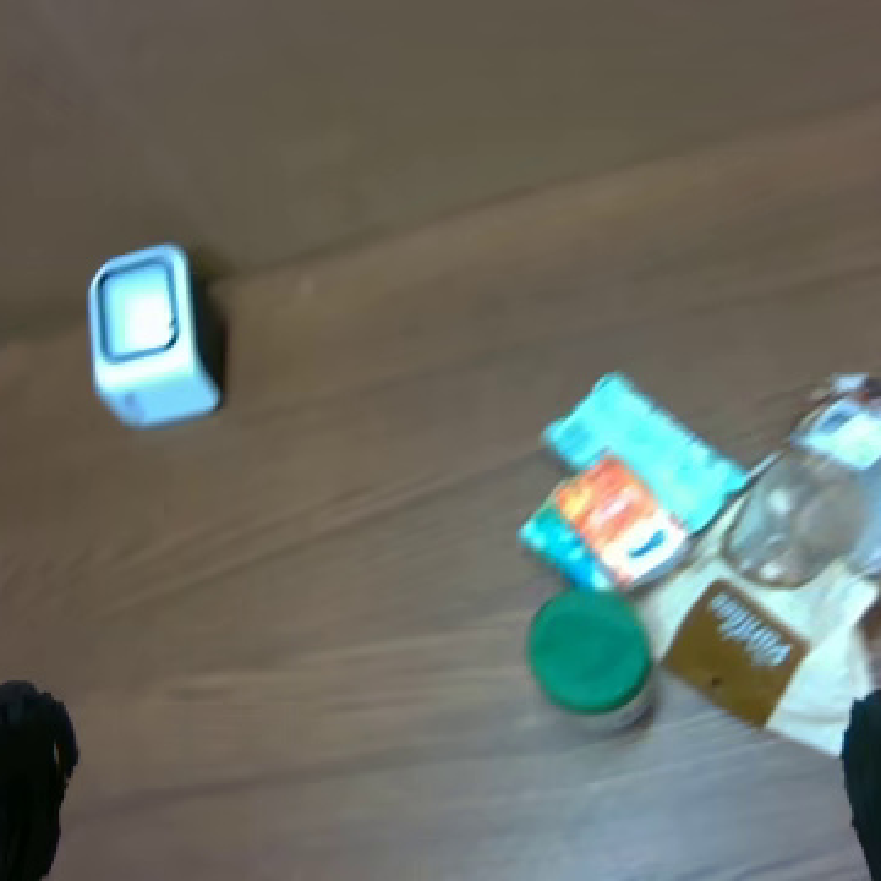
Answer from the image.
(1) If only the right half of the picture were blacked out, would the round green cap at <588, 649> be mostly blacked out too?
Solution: Yes
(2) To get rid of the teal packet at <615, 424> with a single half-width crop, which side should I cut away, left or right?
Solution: Right
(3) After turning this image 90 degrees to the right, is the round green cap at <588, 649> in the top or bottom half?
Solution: Bottom
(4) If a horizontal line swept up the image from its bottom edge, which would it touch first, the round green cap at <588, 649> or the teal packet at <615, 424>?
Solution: The round green cap
